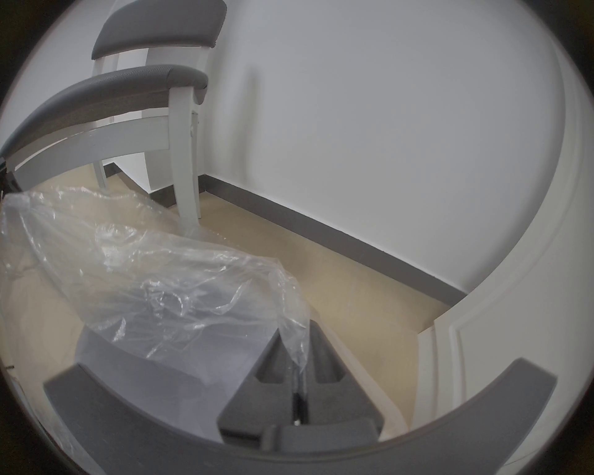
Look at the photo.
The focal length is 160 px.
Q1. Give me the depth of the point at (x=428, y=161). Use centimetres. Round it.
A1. Approximately 34 centimeters.

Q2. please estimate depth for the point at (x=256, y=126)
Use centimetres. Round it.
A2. Looks like 48 centimeters.

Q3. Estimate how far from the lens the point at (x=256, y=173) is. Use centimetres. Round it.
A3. The point at (x=256, y=173) sits about 59 centimeters away.

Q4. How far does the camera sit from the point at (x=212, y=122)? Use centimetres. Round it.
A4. It's roughly 54 centimeters from the lens.

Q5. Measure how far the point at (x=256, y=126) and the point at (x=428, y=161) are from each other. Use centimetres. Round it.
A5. 56 centimeters or so.

